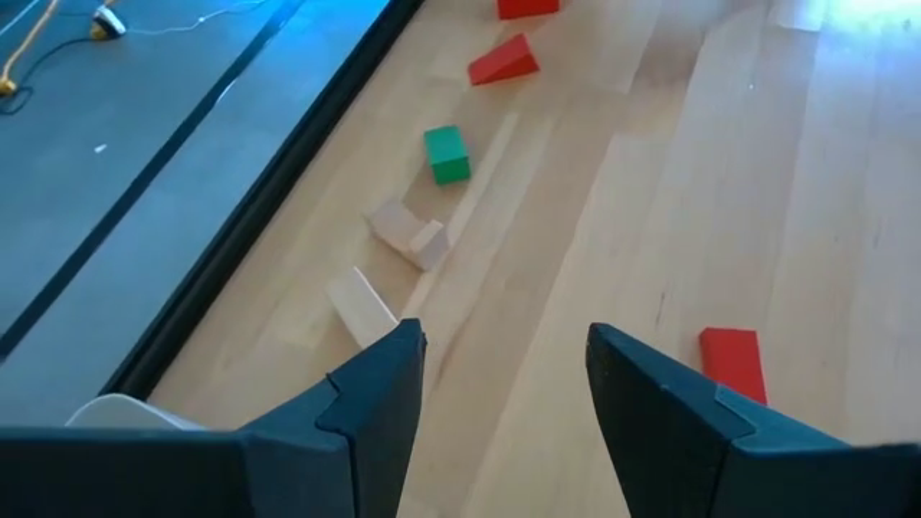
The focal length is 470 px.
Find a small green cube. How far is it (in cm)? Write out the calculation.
Location: (446, 154)
Edge pixels: (426, 159), (467, 150)
Apparent size = sqrt((467 - 426)^2 + (159 - 150)^2) = 42 px
Real size: about 3.4 cm
Depth = focal length * real size / apparent size = 470 * 3.4 / 42 = 38.0 cm
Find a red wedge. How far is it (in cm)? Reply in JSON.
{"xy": [504, 62], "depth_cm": 44.1}
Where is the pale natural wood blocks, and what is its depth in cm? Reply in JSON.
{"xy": [406, 233], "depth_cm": 36.4}
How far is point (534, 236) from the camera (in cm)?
36.2
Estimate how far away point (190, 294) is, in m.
0.357
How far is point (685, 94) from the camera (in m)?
0.413
